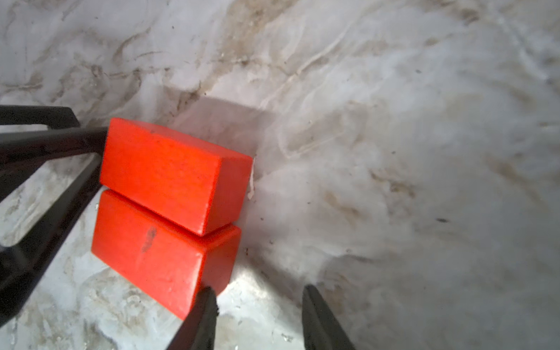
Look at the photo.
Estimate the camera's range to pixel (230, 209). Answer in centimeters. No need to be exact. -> ~10 centimeters.
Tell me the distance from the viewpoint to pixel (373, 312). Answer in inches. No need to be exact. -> ~4 inches.
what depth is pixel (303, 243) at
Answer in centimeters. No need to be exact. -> ~10 centimeters.
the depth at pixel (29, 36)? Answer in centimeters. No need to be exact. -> ~16 centimeters.
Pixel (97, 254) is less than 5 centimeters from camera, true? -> No.
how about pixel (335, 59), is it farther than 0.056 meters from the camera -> Yes.
